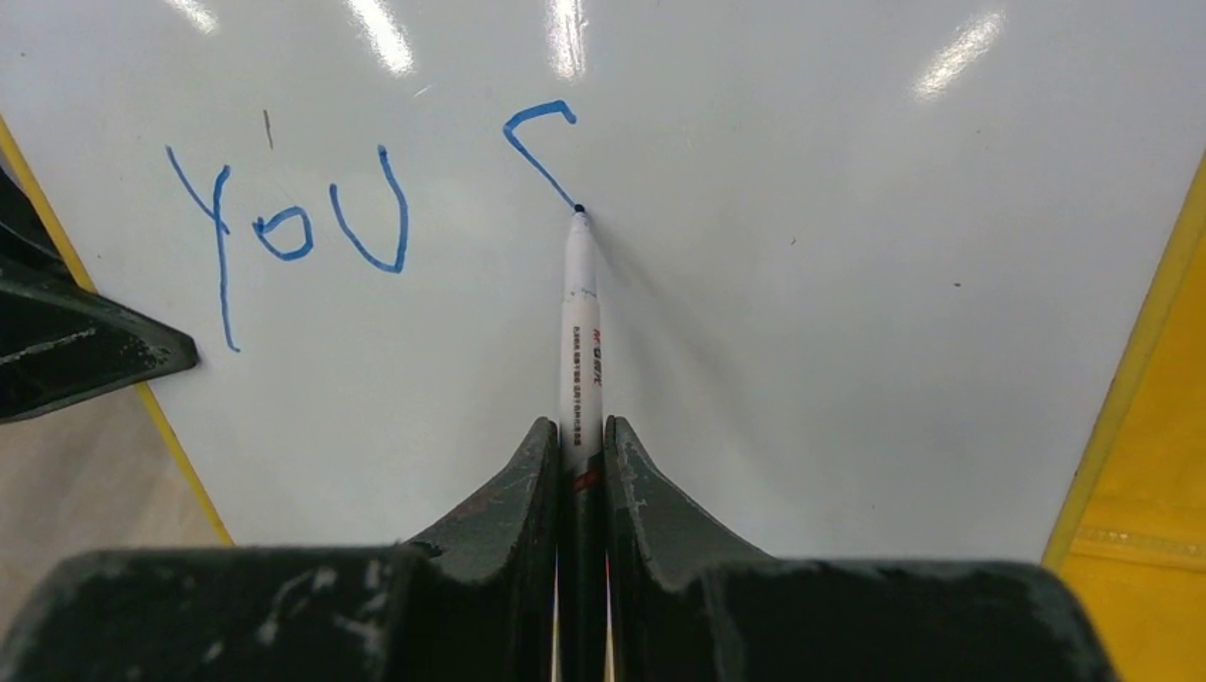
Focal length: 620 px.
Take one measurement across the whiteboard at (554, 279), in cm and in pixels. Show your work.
Physical size ~ 33.4 cm
Opposite edges: (94, 279), (1149, 279)
Size in pixels = 1149 - 94 = 1055 px
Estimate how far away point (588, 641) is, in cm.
9.4
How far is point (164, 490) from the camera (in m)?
0.39
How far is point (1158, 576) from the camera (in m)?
0.22
